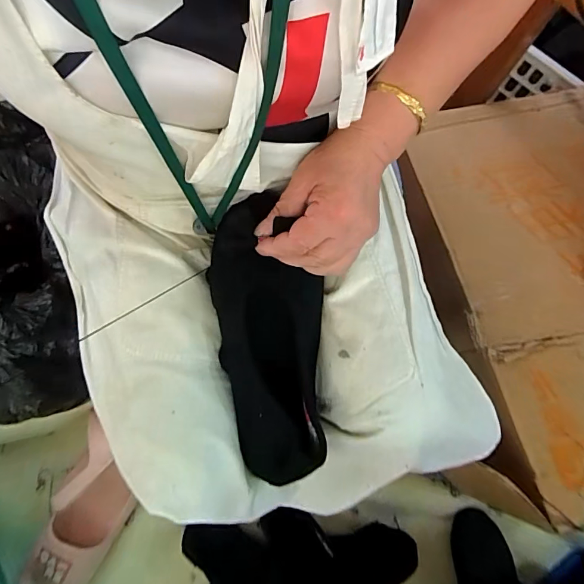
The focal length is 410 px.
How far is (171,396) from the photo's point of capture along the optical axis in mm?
367

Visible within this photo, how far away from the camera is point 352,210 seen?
30.2cm

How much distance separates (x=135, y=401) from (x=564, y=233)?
1.868 ft

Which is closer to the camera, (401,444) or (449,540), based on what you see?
(401,444)

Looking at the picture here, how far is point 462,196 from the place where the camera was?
1.940ft

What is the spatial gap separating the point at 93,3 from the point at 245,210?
0.199 meters

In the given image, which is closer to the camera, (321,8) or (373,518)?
(321,8)

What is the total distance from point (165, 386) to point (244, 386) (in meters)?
0.069

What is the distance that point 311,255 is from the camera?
1.058ft

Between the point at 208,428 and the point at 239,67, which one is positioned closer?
the point at 239,67

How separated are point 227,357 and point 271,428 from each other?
0.236ft

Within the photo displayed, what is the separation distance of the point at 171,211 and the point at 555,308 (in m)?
0.558

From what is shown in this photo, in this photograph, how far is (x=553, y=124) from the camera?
614mm

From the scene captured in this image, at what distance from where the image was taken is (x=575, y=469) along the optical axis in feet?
1.700

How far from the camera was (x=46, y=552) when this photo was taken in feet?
2.229

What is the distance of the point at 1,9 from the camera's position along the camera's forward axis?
15.7 centimetres

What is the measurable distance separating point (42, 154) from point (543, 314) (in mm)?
884

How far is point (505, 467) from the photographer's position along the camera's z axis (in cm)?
53.5

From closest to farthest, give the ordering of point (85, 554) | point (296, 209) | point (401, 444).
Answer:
point (296, 209) < point (401, 444) < point (85, 554)

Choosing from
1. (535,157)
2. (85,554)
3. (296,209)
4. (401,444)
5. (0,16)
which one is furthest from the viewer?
(85,554)

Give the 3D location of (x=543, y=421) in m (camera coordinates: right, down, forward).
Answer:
(0.295, 0.147, 0.534)

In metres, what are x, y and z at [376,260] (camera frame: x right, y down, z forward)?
(0.078, -0.032, 0.390)

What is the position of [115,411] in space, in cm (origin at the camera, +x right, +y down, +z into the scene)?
(-16.7, 11.0, 39.4)
